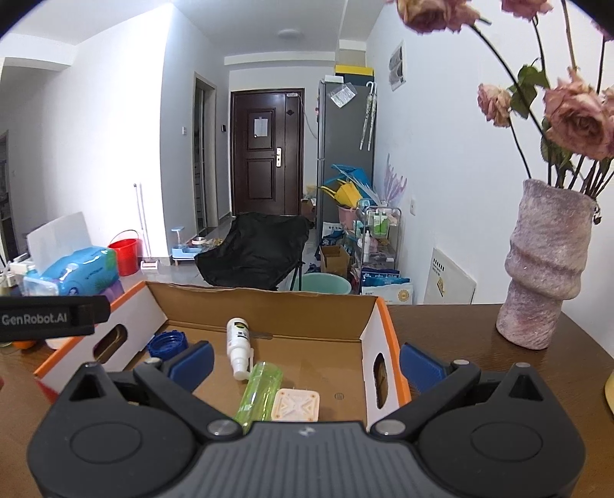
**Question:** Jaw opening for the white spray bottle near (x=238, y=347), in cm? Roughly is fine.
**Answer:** Maybe 3 centimetres.

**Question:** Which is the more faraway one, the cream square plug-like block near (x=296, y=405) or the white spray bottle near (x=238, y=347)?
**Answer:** The white spray bottle, by depth.

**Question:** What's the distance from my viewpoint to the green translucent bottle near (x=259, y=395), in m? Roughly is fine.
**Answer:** 0.24 metres.

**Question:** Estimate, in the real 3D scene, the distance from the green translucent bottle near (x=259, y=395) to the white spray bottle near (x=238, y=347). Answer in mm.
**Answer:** Approximately 81 millimetres.

